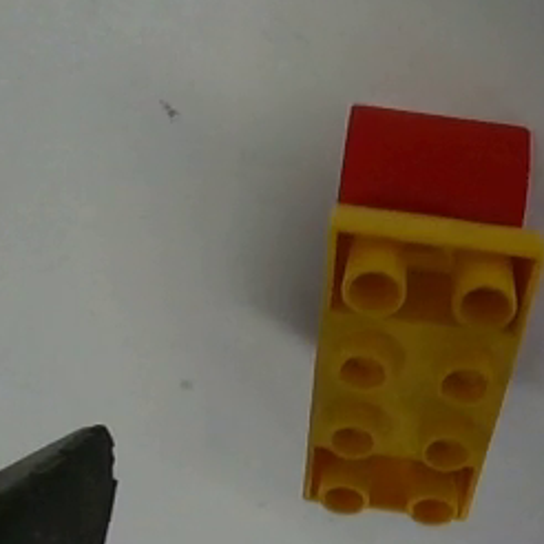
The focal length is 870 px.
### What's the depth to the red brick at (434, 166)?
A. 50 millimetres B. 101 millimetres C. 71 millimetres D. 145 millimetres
D. 145 millimetres

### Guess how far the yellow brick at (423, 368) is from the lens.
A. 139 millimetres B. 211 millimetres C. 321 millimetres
A. 139 millimetres

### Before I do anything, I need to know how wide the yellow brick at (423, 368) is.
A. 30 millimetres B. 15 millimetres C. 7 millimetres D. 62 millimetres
A. 30 millimetres

